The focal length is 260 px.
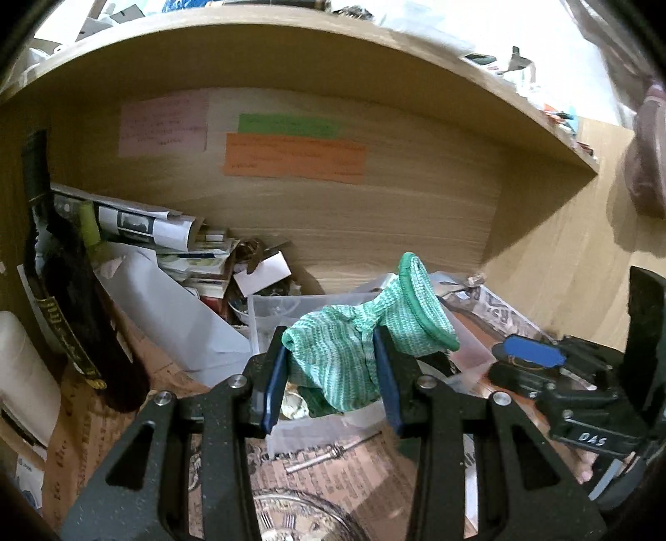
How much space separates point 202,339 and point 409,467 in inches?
10.48

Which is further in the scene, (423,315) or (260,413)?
(423,315)

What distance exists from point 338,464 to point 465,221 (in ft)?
1.516

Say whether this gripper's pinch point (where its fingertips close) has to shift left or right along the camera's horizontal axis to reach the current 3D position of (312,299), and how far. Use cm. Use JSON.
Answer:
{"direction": "left", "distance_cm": 2.3}

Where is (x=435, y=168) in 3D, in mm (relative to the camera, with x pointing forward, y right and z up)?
(387, 176, 171)

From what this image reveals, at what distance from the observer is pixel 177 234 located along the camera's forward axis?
0.716 feet

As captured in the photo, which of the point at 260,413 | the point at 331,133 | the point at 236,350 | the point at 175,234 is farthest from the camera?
the point at 331,133

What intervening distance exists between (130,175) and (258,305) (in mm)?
279

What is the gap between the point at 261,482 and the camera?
15.9 cm

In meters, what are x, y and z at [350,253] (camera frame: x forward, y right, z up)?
(0.429, 0.031, 0.025)

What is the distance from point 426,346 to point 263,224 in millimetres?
313

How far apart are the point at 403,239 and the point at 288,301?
246 mm

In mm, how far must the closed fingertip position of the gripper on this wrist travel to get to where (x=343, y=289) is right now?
329

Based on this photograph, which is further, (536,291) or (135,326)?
(536,291)

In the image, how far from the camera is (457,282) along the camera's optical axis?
0.513 m

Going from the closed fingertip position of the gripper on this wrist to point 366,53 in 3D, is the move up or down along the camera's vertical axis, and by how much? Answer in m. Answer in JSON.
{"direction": "up", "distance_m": 0.184}

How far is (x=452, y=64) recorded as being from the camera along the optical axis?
0.398 feet

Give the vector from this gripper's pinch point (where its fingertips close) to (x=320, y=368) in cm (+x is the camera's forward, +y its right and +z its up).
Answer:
(-3.4, -0.4, -0.5)

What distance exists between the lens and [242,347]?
299 millimetres

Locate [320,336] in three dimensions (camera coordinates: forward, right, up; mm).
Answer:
(100, -5, -27)

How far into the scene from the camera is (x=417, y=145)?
360 millimetres

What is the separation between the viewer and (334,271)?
0.437 m

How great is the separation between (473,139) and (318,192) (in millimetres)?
301

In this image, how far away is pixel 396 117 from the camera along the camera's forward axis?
1.087 ft

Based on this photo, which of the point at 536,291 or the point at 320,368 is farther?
the point at 536,291

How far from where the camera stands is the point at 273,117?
296 mm

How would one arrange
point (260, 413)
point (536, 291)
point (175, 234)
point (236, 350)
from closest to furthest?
1. point (260, 413)
2. point (175, 234)
3. point (236, 350)
4. point (536, 291)
